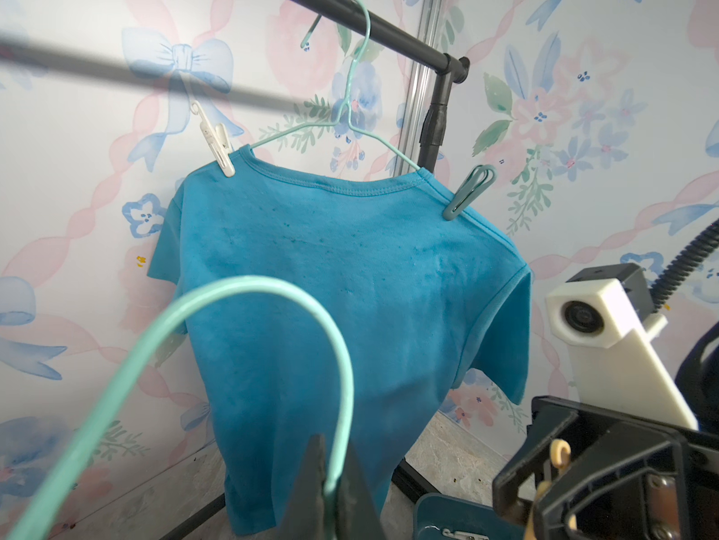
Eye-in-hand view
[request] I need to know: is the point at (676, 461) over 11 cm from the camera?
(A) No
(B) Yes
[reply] B
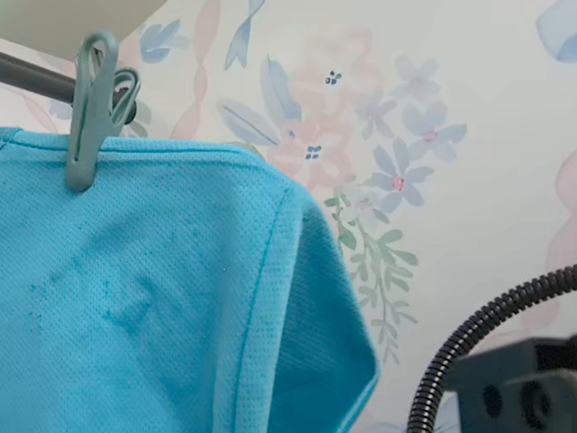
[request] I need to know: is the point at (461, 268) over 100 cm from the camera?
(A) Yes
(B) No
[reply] B
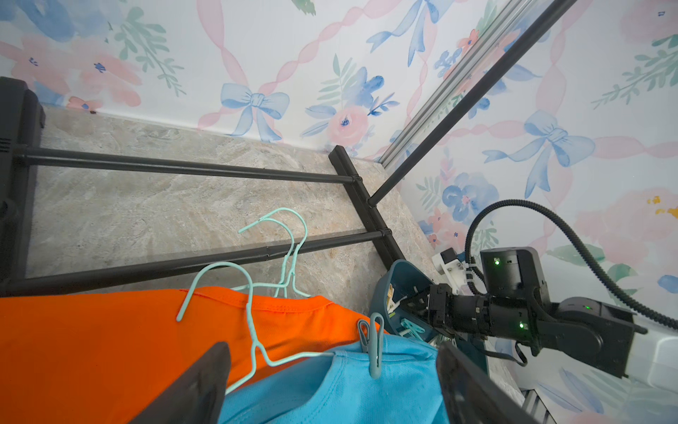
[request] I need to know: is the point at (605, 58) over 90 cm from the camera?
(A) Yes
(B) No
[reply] B
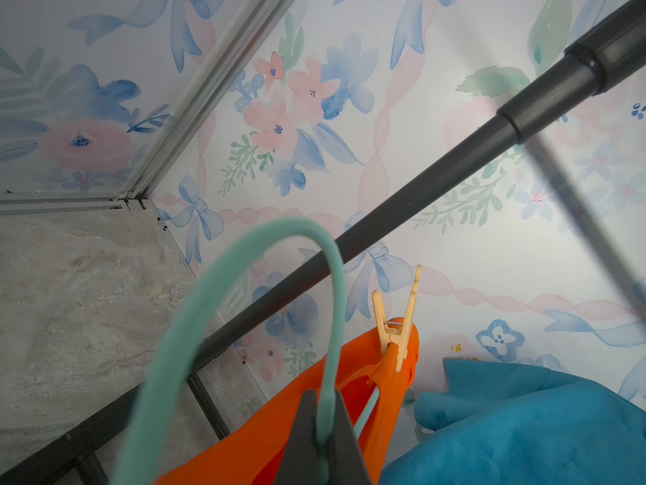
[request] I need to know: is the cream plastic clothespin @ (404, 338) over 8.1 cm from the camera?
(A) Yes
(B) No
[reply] A
